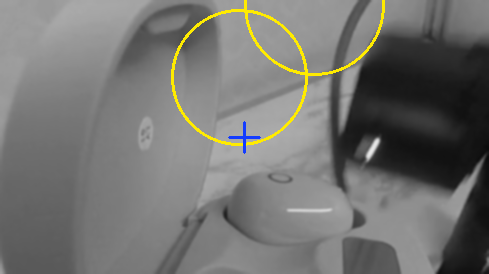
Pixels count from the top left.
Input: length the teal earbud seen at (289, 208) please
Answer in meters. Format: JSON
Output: {"estimate_m": 0.021}
